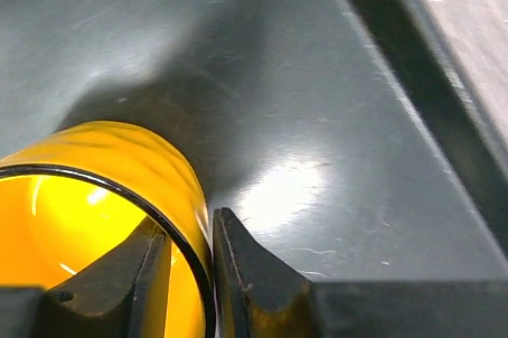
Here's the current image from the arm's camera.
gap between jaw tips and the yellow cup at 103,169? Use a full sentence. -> Measured from the fingertips, the yellow cup at 103,169 is 4.4 cm away.
